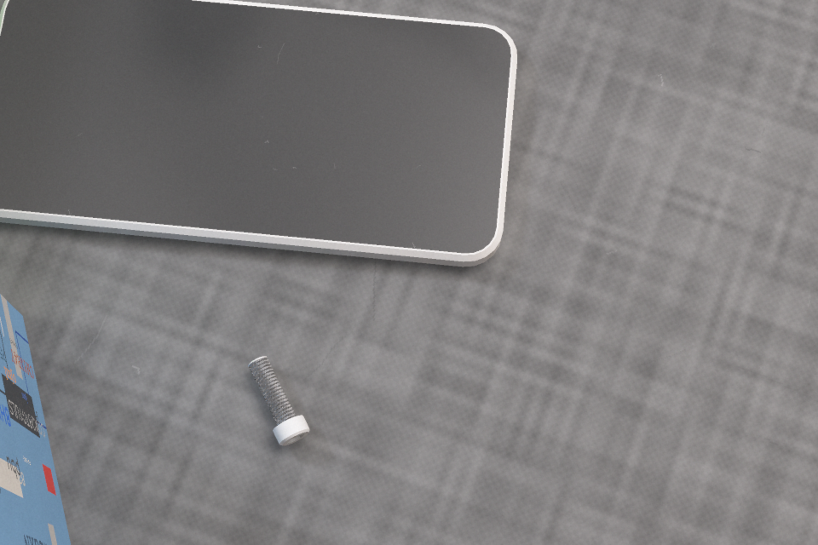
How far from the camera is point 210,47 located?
0.407 meters

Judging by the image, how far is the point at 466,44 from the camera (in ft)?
1.339

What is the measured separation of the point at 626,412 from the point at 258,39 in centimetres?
15.4

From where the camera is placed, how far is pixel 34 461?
1.166ft

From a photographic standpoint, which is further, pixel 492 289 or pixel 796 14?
pixel 796 14

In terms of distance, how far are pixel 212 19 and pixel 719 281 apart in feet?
0.554

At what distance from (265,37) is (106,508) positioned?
0.145m

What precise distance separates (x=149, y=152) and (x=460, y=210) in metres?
0.092

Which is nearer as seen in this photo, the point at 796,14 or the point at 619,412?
the point at 619,412

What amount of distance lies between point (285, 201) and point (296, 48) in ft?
0.158

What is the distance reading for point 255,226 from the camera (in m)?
0.391

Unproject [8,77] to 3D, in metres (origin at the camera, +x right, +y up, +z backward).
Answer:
(-0.118, 0.058, -0.404)

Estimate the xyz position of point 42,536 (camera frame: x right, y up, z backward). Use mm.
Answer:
(-91, -66, -341)

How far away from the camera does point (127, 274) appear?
0.395 meters

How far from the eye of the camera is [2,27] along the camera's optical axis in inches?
16.09

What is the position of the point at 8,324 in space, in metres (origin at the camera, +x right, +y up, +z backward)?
(-0.108, -0.014, -0.368)

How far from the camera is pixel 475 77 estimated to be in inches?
15.94

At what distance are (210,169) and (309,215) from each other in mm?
32

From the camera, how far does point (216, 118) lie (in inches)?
15.77

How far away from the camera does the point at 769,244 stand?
399 mm
